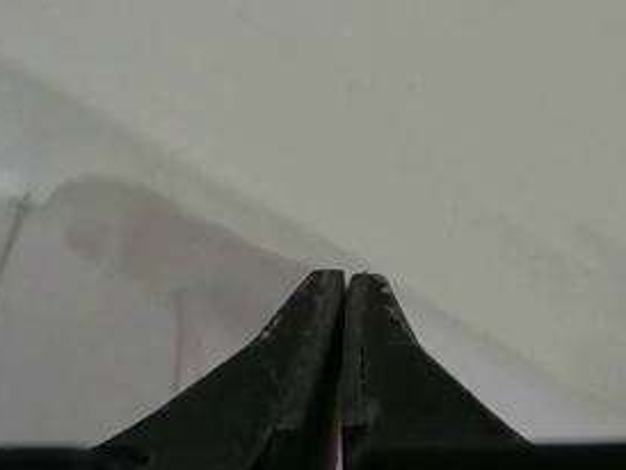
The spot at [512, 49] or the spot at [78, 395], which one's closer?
the spot at [78, 395]
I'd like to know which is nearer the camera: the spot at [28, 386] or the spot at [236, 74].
the spot at [28, 386]
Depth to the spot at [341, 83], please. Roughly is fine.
about 0.37 m
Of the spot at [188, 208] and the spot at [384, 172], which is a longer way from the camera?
the spot at [384, 172]
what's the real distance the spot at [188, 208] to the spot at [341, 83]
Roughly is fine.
about 0.10 m
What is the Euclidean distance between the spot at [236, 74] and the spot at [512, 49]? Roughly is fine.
about 0.19 m
